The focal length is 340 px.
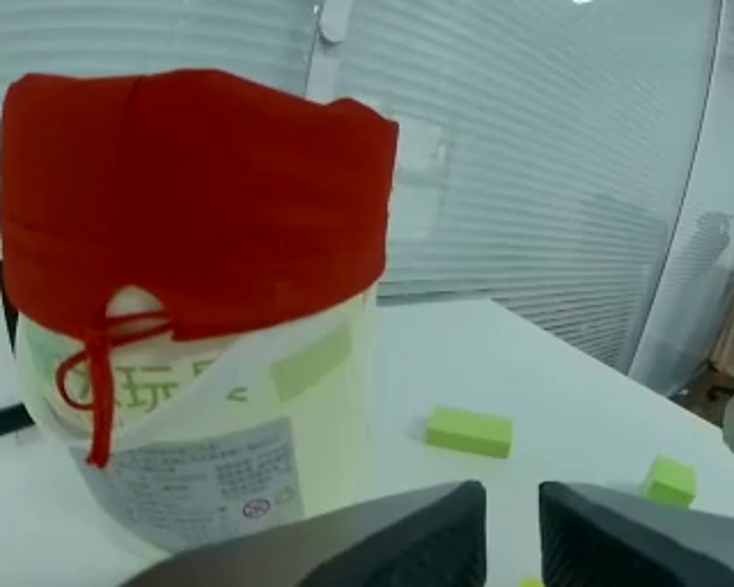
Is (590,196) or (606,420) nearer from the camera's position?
(606,420)

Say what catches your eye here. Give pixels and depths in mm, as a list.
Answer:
- container (198, 299): 102 mm

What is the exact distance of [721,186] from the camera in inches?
33.70

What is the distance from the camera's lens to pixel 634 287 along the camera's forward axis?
0.81 meters

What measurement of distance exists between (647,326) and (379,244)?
124.7 cm

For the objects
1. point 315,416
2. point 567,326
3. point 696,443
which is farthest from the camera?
point 567,326

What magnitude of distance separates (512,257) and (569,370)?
307 mm

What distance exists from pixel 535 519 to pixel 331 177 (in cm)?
20.6

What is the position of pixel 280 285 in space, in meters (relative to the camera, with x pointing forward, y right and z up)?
(0.113, -0.027, 0.002)

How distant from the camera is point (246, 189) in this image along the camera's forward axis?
99 mm

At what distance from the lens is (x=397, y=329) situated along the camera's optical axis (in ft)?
1.34

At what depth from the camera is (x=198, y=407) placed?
116mm

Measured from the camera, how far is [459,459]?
0.711 feet

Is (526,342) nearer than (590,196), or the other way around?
(526,342)

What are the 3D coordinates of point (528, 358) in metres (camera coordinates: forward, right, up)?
(0.349, 0.174, -0.074)

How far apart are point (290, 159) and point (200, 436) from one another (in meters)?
0.10

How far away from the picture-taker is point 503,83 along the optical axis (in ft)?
1.50

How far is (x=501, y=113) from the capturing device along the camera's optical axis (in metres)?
0.48
